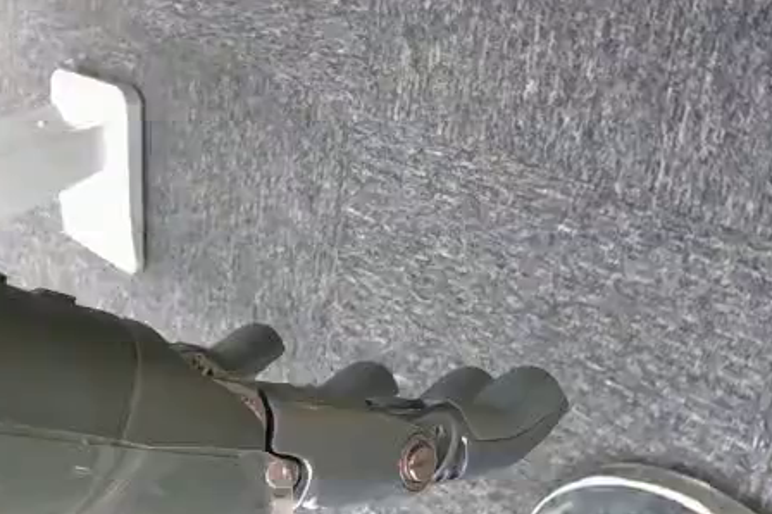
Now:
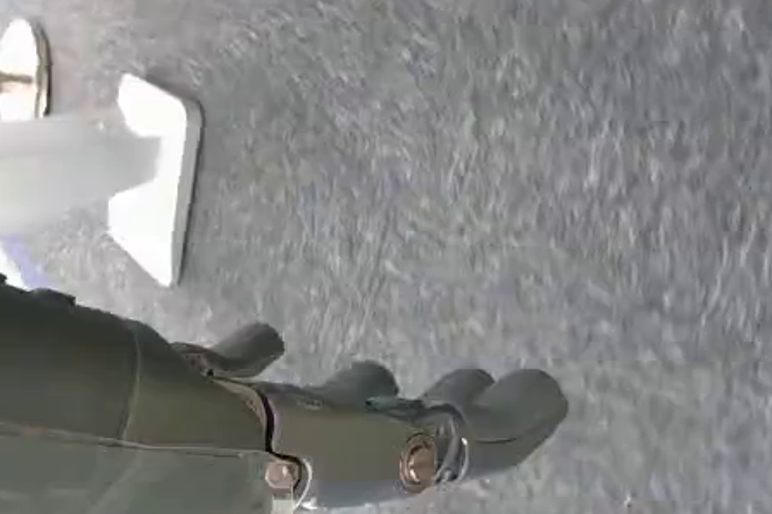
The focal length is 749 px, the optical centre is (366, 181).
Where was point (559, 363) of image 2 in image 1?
[526, 270]
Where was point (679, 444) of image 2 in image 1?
[648, 323]
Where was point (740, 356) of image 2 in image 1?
[691, 229]
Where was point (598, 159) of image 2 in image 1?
[535, 67]
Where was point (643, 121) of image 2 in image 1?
[571, 23]
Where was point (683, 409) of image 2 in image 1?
[647, 290]
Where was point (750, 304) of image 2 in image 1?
[694, 181]
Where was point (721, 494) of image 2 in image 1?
[692, 361]
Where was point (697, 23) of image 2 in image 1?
out of view
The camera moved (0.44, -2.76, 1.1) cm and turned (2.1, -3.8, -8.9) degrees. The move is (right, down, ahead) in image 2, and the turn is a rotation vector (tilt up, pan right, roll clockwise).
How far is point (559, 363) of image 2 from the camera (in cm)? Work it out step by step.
Match in image 1: (526, 270)
Lens distortion: small
With the camera's turn undone = (526, 270) rotated by (-2.1, 3.8, 8.9) degrees = (561, 328)
Shift in y = 328 − 363 = -35 px
Pixels from centre = 328 − 181 = 147 px
Depth = (focal length × move down − pixels from centre × move ahead) ÷ shift = (749 × (-2.76) − 147 × 1.1) ÷ (-35) = (-2067.24 − 161.7) ÷ (-35) = -2228.94 ÷ (-35) = 63.7 cm
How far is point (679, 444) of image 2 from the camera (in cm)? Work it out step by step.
Match in image 1: (648, 323)
Lens distortion: small
With the camera's turn undone = (648, 323) rotated by (-2.1, 3.8, 8.9) degrees = (680, 403)
Shift in y = 403 − 444 = -41 px
Pixels from centre = 403 − 181 = 222 px
Depth = (focal length × move down − pixels from centre × move ahead) ÷ shift = (749 × (-2.76) − 222 × 1.1) ÷ (-41) = (-2067.24 − 244.2) ÷ (-41) = -2311.44 ÷ (-41) = 56.4 cm
